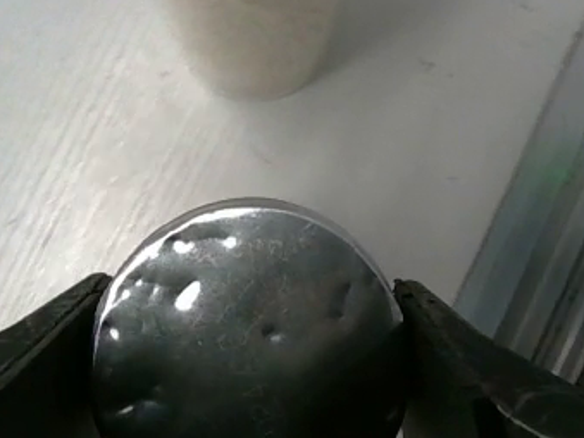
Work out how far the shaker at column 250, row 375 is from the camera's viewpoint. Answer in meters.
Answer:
0.114 m
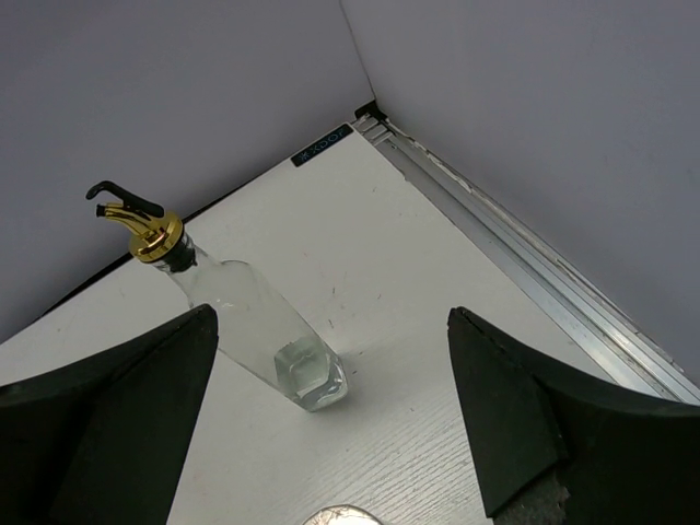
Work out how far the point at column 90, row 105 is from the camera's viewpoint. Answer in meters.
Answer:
0.560 m
